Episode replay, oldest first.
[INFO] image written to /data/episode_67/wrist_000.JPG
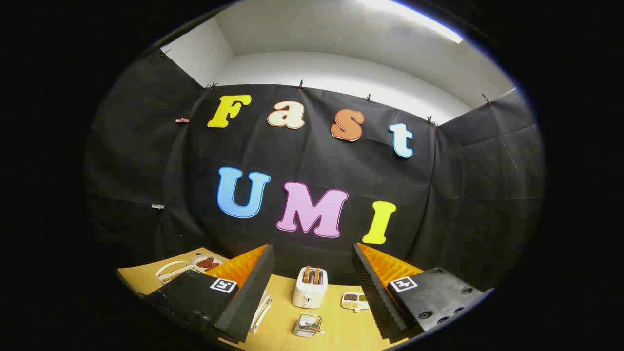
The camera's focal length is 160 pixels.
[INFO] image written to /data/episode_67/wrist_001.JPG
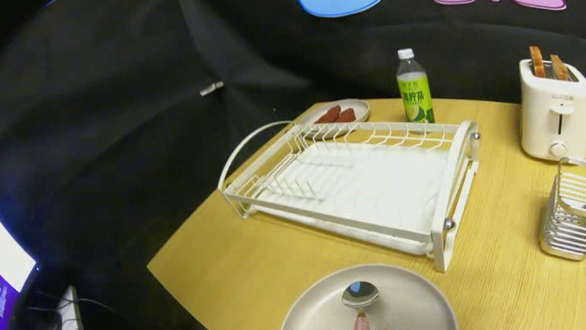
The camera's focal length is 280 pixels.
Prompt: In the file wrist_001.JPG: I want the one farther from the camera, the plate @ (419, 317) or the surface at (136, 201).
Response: The surface at (136, 201)

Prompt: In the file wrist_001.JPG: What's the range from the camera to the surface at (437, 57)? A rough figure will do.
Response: 673 mm

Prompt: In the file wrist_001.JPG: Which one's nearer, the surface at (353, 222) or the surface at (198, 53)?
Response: The surface at (353, 222)

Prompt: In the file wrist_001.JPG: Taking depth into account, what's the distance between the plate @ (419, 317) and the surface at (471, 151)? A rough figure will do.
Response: 312 mm

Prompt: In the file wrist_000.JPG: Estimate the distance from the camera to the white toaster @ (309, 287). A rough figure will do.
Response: 465 mm

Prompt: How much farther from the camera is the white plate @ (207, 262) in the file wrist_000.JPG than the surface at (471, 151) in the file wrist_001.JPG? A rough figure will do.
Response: 189 mm

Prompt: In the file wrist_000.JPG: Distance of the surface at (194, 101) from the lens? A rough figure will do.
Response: 902 mm

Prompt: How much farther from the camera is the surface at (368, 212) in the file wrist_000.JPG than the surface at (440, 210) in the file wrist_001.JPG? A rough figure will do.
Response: 610 mm

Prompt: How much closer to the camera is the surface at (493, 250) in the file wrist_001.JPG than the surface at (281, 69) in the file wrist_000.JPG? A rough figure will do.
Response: 801 mm

